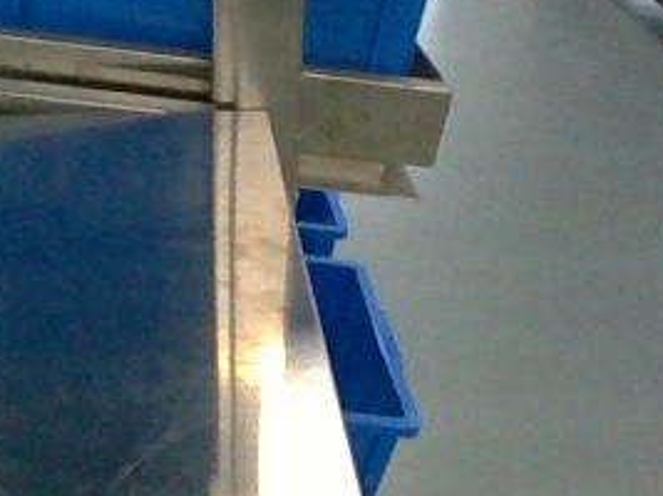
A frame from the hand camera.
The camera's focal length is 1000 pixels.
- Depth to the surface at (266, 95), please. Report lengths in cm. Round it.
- 75 centimeters
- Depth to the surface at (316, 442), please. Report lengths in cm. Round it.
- 42 centimeters
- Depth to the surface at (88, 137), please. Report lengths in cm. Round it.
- 70 centimeters
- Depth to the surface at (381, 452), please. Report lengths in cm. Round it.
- 110 centimeters
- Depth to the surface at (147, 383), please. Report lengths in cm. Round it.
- 45 centimeters
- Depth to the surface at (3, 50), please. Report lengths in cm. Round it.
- 75 centimeters
